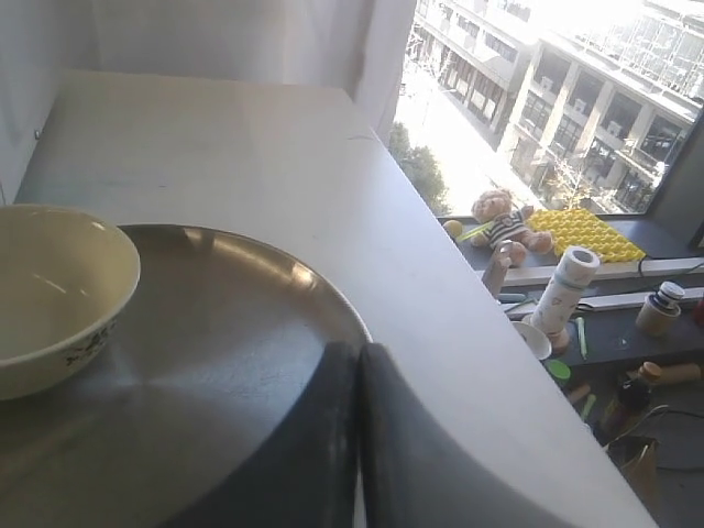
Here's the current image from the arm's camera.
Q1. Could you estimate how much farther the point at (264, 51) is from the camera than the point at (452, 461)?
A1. about 680 millimetres

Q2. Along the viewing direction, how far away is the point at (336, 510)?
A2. about 61 millimetres

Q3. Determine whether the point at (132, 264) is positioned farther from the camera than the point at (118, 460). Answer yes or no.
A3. yes

